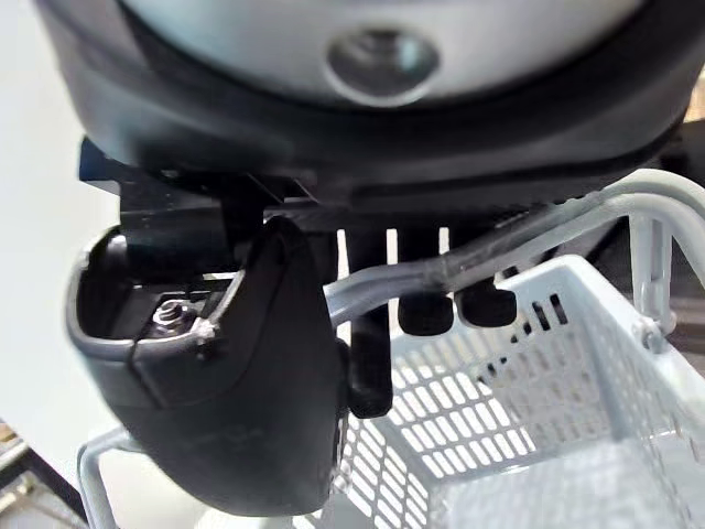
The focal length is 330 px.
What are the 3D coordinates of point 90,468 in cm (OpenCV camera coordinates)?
(-14.9, 11.1, 18.3)

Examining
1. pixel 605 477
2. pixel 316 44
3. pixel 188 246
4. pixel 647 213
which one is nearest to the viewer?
pixel 316 44

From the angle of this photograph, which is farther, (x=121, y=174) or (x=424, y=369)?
(x=424, y=369)

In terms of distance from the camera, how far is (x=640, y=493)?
270 mm

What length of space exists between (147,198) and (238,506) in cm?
6.8

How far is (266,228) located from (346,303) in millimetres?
47

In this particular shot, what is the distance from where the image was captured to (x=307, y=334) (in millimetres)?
74

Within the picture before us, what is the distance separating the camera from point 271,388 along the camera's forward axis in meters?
0.063

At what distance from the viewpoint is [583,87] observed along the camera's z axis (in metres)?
0.044

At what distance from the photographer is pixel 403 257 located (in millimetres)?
119

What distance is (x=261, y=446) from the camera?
0.213 ft

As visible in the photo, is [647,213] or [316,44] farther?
[647,213]

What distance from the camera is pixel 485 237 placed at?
0.344 feet

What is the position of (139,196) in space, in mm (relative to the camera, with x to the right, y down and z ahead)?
(-41, -14, 63)

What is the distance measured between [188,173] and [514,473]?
39.4 centimetres

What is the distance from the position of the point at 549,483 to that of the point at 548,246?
1.040 feet

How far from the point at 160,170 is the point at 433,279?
79mm

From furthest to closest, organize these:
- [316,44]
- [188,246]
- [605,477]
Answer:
[605,477] > [188,246] > [316,44]

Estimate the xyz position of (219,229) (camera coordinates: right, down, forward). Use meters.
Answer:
(-0.025, -0.007, 0.060)

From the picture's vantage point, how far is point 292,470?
0.243ft

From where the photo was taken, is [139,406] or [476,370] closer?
[139,406]

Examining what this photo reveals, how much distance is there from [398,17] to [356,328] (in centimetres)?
9.9

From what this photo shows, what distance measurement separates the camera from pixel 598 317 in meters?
0.252
